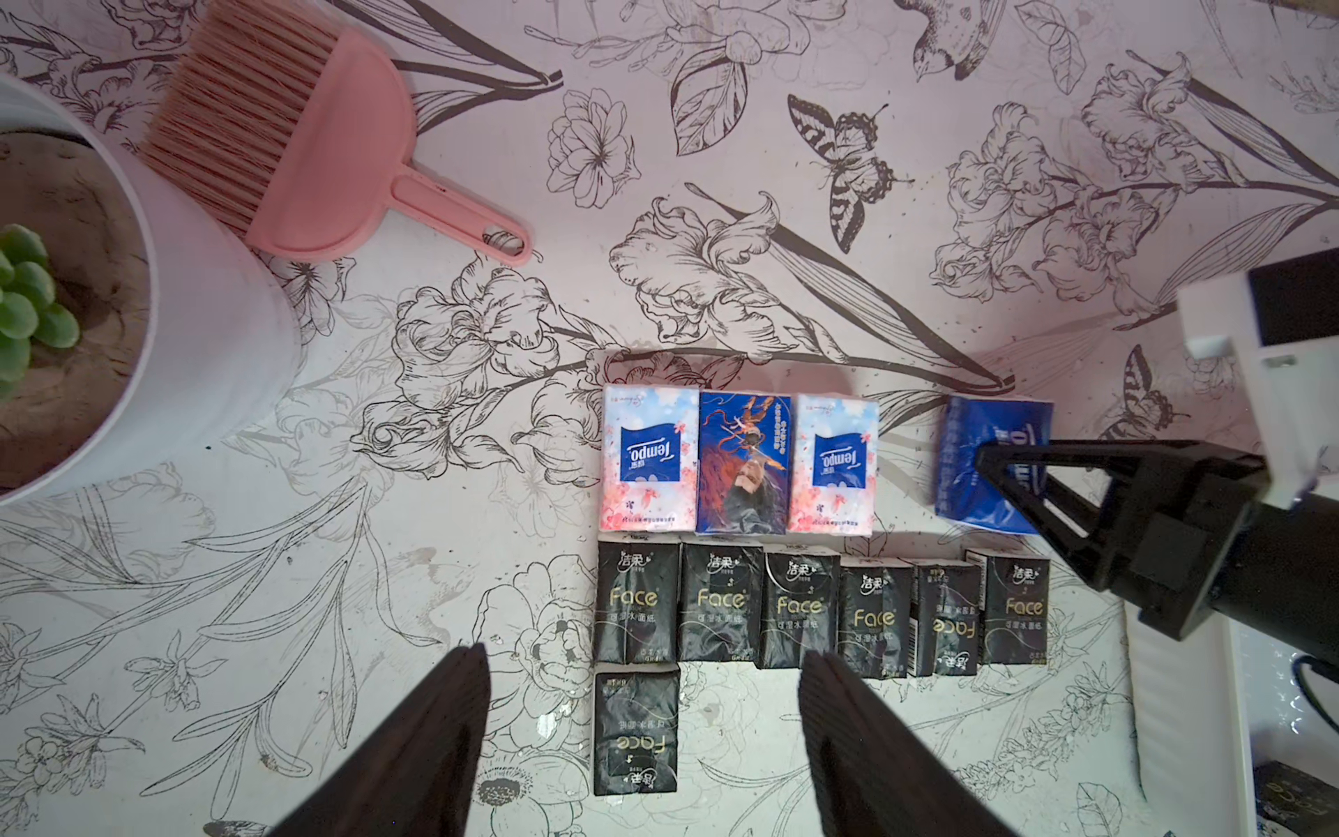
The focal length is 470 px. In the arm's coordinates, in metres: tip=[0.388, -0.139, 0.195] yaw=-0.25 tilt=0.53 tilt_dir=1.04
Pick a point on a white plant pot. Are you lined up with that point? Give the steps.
White plant pot: pixel (180, 349)
Where the gripper would land: (603, 524)
Offset right in the picture ≈ -0.144 m
Offset up in the picture ≈ 0.072 m
Picture right, in the arm's axes = (cos(yaw), sin(yaw)) = (cos(-0.25), sin(-0.25)) = (0.969, -0.247)
Picture up, in the arm's axes = (-sin(yaw), cos(yaw)) = (0.247, 0.969)
Move = offset right * picture right + offset up * picture up = -0.144 * (0.969, -0.247) + 0.072 * (0.247, 0.969) = (-0.122, 0.105) m
New position = tip + move = (0.388, -0.139) + (-0.122, 0.105) = (0.266, -0.034) m
Length of the move = sqrt((-0.122)^2 + 0.105^2) = 0.161 m
Lined up (within 0.02 m)? 0.161 >= 0.02, so no
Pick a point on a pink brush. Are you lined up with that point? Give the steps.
Pink brush: pixel (304, 146)
Where the gripper would land: (603, 524)
Offset right in the picture ≈ -0.156 m
Offset up in the picture ≈ 0.186 m
Picture right, in the arm's axes = (cos(yaw), sin(yaw)) = (cos(-0.25), sin(-0.25)) = (0.969, -0.247)
Picture up, in the arm's axes = (-sin(yaw), cos(yaw)) = (0.247, 0.969)
Move = offset right * picture right + offset up * picture up = -0.156 * (0.969, -0.247) + 0.186 * (0.247, 0.969) = (-0.105, 0.219) m
New position = tip + move = (0.388, -0.139) + (-0.105, 0.219) = (0.283, 0.080) m
Length of the move = sqrt((-0.105)^2 + 0.219^2) = 0.243 m
Lined up (within 0.02 m)? 0.243 >= 0.02, so no
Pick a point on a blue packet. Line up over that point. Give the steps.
Blue packet: pixel (965, 454)
Where the gripper would land: (603, 524)
Offset right in the picture ≈ 0.210 m
Offset up in the picture ≈ 0.033 m
Picture right, in the arm's axes = (cos(yaw), sin(yaw)) = (cos(-0.25), sin(-0.25)) = (0.969, -0.247)
Picture up, in the arm's axes = (-sin(yaw), cos(yaw)) = (0.247, 0.969)
Move = offset right * picture right + offset up * picture up = 0.210 * (0.969, -0.247) + 0.033 * (0.247, 0.969) = (0.212, -0.020) m
New position = tip + move = (0.388, -0.139) + (0.212, -0.020) = (0.600, -0.159) m
Length of the move = sqrt(0.212^2 + (-0.020)^2) = 0.213 m
Lined up to begin with (within 0.02 m)? 0.213 >= 0.02, so no
